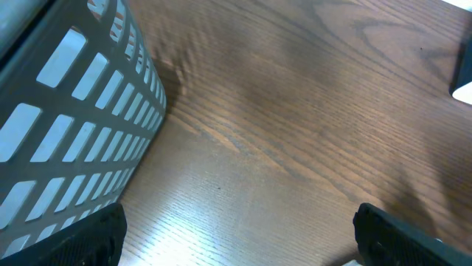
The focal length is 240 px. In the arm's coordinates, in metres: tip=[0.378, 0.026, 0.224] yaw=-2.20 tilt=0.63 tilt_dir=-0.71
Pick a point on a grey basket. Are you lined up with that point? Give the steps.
Grey basket: pixel (82, 97)
Where the gripper would land if it went straight down: (227, 188)
Offset right in the image ≈ -0.079 m
Offset up in the image ≈ 0.056 m
Image right, in the arm's axes = (cos(yaw), sin(yaw)) = (cos(-2.20), sin(-2.20)) = (-0.589, -0.808)
Image up, in the arm's axes = (-sin(yaw), cos(yaw)) = (0.808, -0.589)
Move = offset right · image right + offset up · image up = -0.079 · (-0.589, -0.808) + 0.056 · (0.808, -0.589) = (0.092, 0.031) m
New position = tip + move = (0.378, 0.026) + (0.092, 0.031) = (0.470, 0.057) m
Length of the move = √(0.092² + 0.031²) = 0.097 m
Lined up (within 0.02 m)? 0.097 ≥ 0.02, so no
